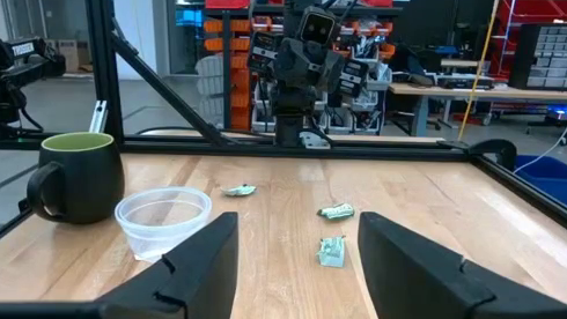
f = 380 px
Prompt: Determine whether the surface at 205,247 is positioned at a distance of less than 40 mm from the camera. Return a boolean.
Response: False

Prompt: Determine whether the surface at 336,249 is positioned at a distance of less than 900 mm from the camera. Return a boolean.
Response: True

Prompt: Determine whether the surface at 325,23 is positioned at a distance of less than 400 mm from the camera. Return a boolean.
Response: False

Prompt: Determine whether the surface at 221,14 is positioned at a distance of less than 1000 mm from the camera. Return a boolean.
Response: False

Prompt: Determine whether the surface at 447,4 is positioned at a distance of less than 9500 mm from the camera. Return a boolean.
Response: True

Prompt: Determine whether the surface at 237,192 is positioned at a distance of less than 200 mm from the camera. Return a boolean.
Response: False

